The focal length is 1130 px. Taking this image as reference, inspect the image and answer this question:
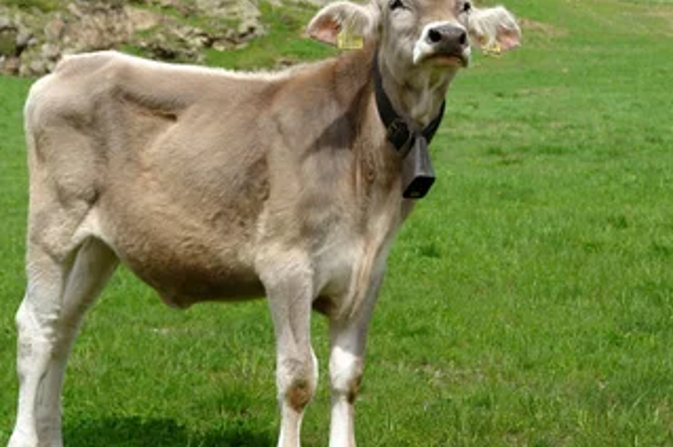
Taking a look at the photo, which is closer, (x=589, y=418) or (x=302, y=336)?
(x=302, y=336)

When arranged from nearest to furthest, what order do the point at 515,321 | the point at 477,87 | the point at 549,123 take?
the point at 515,321 → the point at 549,123 → the point at 477,87

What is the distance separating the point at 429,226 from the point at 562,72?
1490 inches

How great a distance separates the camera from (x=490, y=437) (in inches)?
335

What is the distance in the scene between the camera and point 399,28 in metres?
7.14

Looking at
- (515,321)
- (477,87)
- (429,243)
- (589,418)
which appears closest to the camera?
(589,418)

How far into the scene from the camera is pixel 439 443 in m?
8.50

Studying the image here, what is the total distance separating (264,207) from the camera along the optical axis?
753cm

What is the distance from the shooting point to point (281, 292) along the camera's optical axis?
7.28 m

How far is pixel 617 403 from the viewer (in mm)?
9087

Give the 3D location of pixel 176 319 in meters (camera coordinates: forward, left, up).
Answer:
(12.81, 1.77, -1.06)

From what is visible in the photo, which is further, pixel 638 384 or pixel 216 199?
pixel 638 384

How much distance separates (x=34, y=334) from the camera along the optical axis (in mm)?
8172

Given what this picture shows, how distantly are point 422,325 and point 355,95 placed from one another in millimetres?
4597

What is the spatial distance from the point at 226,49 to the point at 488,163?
28232 mm

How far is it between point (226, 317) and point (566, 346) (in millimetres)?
3957

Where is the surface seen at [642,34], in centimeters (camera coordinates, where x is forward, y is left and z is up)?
(6865, -1893, 1166)

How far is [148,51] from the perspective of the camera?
1980 inches

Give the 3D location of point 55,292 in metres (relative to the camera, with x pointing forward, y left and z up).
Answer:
(8.20, 1.97, -0.48)

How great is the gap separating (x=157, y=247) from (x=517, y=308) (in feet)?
18.4

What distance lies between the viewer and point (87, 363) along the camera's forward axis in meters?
10.9

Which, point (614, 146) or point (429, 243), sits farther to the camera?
point (614, 146)

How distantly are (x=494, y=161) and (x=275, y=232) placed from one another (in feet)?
64.0
